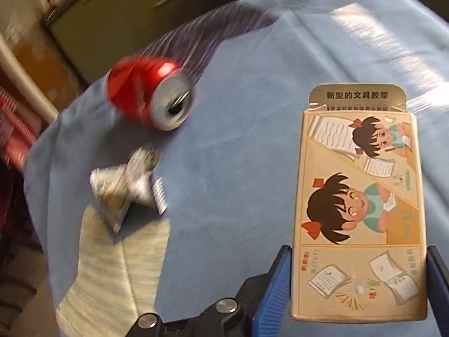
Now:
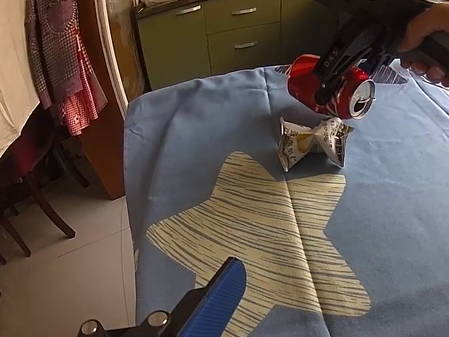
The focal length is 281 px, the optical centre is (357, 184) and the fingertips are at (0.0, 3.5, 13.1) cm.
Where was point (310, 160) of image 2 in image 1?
[137, 208]
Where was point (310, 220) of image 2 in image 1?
[142, 294]
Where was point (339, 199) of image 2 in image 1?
[164, 260]
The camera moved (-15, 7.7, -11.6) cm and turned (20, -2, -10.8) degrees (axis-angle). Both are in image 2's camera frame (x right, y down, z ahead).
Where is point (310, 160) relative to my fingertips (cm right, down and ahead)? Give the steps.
Match in image 1: (137, 208)
Lens distortion: too large to triangulate
Depth ≈ 31.4 cm
Right of the camera = (x − centre x) × depth ÷ focal length = (310 − 357) × 31.4 ÷ 281 = -5.3 cm
Down from the camera = (y − centre y) × depth ÷ focal length = (160 − 184) × 31.4 ÷ 281 = -2.7 cm
From the fingertips = (right, down, depth) − fingertips = (-5.3, -2.7, 31.4) − (0.0, 3.5, 13.1) = (-5.3, -6.2, 18.3) cm
Would the fingertips close on that exact spot? no
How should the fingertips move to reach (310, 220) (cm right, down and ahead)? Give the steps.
Match in image 1: (142, 294)
Lens distortion: too large to triangulate
Depth ≈ 25.6 cm
Right of the camera = (x − centre x) × depth ÷ focal length = (310 − 357) × 25.6 ÷ 281 = -4.3 cm
Down from the camera = (y − centre y) × depth ÷ focal length = (220 − 184) × 25.6 ÷ 281 = 3.3 cm
From the fingertips = (right, down, depth) − fingertips = (-4.3, 3.3, 25.6) − (0.0, 3.5, 13.1) = (-4.3, -0.2, 12.5) cm
Would the fingertips close on that exact spot? no
